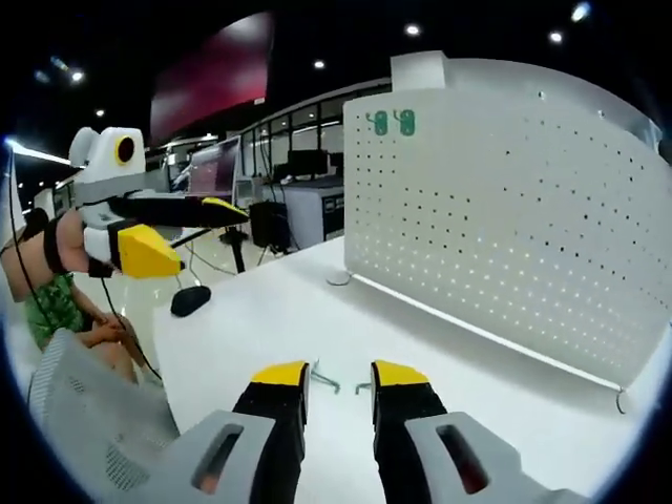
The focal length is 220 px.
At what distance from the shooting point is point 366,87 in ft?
9.86

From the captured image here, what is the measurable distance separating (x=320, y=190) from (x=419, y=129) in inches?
77.63

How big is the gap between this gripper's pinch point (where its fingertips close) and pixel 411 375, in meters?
0.05

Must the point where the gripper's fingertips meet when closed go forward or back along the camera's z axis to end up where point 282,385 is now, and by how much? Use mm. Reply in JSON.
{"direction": "back", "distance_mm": 53}

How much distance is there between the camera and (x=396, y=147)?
0.32 metres

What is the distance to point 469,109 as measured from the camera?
0.692 ft

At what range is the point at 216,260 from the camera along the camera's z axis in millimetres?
2358

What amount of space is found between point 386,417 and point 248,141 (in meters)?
6.82

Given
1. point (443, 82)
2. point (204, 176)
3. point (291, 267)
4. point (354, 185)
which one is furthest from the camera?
point (443, 82)

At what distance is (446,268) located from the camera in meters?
0.33

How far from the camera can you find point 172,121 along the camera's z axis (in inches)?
19.12

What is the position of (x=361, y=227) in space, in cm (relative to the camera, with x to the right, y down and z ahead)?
(4.3, -6.4, 43.1)

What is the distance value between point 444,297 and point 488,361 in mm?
135

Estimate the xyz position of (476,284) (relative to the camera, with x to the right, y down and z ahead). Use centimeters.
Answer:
(20.9, 3.7, 29.3)

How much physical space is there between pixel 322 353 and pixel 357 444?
0.14 meters

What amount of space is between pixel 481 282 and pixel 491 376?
0.466ft

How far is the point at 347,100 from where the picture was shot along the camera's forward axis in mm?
3391

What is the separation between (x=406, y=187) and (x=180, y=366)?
1.492 feet

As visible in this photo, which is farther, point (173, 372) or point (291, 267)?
point (291, 267)

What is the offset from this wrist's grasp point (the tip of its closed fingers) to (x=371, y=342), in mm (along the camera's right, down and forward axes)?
(36, 69, 186)

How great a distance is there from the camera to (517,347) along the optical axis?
257 millimetres

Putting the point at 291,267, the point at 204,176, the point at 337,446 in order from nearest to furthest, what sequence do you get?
the point at 337,446
the point at 291,267
the point at 204,176

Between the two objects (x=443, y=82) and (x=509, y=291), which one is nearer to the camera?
(x=509, y=291)

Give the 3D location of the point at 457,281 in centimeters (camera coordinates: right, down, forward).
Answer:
(18.7, 3.5, 31.7)

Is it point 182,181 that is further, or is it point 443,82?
point 182,181

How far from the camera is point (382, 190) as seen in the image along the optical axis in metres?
0.37

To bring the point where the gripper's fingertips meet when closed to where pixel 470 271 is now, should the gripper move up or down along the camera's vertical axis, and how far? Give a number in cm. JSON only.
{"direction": "up", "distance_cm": 3.8}
